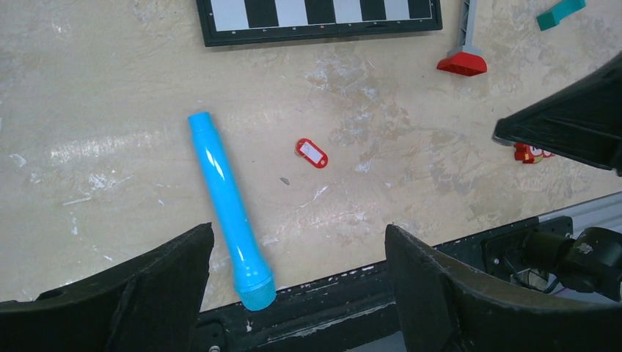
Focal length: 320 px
pixel 198,23 depth value = 35.8 cm
pixel 555,262 depth from viewpoint = 47.5 cm
depth separation pixel 202,320 to pixel 354,295 = 6.2 cm
distance camera to pixel 547,209 = 55.7 cm
which farther pixel 59,191 or pixel 535,72 = pixel 535,72
pixel 59,191 to pixel 354,295 straight line = 37.9 cm
